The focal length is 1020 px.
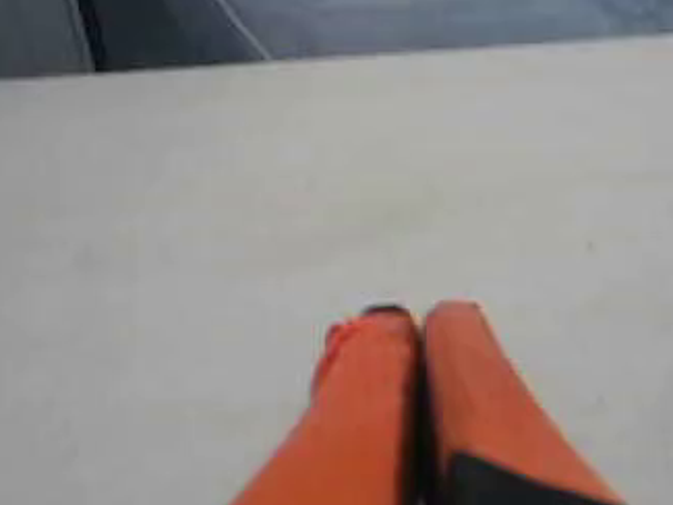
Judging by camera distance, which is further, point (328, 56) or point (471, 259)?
point (328, 56)

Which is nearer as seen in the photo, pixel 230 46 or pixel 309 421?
pixel 309 421

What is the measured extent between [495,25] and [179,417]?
41.7cm

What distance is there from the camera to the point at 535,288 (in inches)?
18.11

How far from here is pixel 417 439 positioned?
104mm

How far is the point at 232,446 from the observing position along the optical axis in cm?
40.6

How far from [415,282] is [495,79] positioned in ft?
0.72

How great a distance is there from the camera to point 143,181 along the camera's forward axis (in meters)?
0.59

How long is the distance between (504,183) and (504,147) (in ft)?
0.13

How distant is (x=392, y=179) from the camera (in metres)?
0.55

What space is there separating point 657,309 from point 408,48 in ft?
1.18

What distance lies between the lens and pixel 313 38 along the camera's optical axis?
750mm

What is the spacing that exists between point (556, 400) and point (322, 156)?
0.23m

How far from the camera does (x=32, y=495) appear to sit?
400mm

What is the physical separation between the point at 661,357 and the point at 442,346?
332mm

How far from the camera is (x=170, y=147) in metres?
0.62

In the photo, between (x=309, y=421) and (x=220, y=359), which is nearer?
(x=309, y=421)

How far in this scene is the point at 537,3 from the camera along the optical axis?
2.336ft

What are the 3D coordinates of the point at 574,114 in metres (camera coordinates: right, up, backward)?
(0.141, 0.080, -0.590)

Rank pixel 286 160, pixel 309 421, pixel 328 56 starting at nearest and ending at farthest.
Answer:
pixel 309 421 < pixel 286 160 < pixel 328 56

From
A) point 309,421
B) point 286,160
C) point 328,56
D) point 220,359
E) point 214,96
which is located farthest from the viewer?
point 328,56

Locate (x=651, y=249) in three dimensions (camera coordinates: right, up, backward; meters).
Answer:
(0.147, 0.001, -0.473)

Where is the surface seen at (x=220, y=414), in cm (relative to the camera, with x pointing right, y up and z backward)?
(-4.5, -6.3, -42.2)
